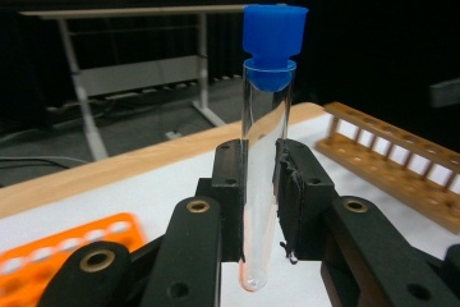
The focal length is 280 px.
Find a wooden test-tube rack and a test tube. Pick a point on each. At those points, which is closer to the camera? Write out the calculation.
Wooden test-tube rack: pixel (451, 209), depth ≈ 36.0 cm
Test tube: pixel (270, 21), depth ≈ 6.2 cm
Comparison: 6.2 < 36.0
Closer to the camera: test tube
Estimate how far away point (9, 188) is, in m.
0.414
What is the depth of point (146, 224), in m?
0.344
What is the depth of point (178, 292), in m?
0.050
